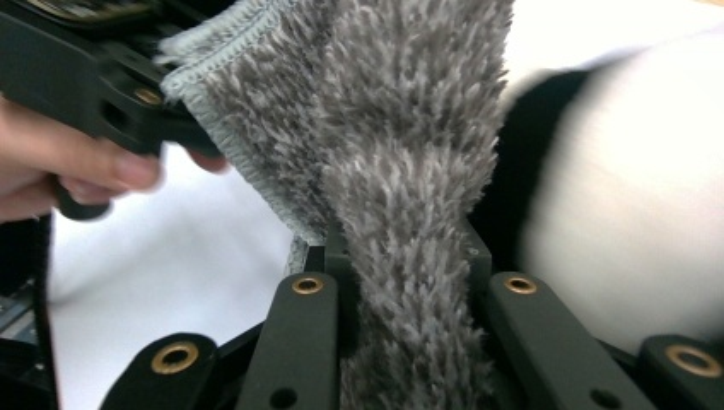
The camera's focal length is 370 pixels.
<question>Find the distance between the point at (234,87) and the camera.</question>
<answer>The depth of the point at (234,87) is 98 mm.</answer>
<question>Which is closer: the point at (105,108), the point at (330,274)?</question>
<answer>For the point at (105,108) versus the point at (330,274), closer to the camera is the point at (330,274).</answer>
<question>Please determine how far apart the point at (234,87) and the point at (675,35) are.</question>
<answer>Taking depth into account, the point at (234,87) and the point at (675,35) are 290 mm apart.</answer>
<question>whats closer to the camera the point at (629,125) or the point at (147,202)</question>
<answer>Of the point at (629,125) and the point at (147,202), the shallower in depth is the point at (629,125).</answer>
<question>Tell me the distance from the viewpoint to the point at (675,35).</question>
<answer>As far as I can tell, the point at (675,35) is 241 mm from the camera.</answer>
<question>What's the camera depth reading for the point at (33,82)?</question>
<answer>The depth of the point at (33,82) is 116 mm.</answer>
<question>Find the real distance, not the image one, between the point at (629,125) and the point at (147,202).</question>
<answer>The straight-line distance between the point at (629,125) and the point at (147,202) is 369 mm.</answer>
